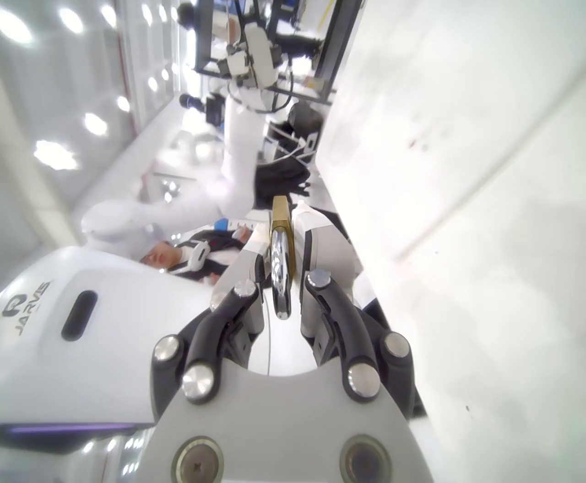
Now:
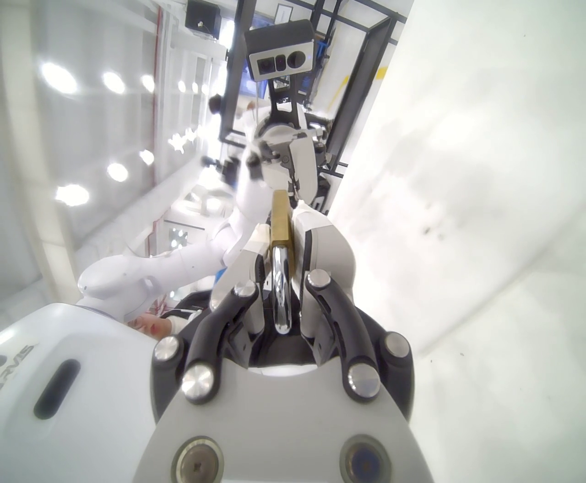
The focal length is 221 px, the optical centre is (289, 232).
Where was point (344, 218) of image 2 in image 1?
[335, 147]
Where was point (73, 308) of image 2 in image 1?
[80, 249]
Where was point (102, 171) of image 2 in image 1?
[79, 126]
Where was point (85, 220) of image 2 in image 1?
[73, 180]
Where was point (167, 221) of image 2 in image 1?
[156, 174]
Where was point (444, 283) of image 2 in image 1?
[425, 193]
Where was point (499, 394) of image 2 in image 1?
[467, 282]
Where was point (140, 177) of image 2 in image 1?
[119, 128]
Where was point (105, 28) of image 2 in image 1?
out of view
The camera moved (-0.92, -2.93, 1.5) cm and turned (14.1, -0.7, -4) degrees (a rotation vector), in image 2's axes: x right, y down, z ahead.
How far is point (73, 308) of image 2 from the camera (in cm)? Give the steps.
Match in image 1: (80, 249)
Lens distortion: too large to triangulate
Depth by eye ≈ 32.3 cm
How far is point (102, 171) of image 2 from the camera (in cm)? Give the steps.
Match in image 1: (79, 126)
Lens distortion: too large to triangulate
Depth by eye ≈ 399.4 cm
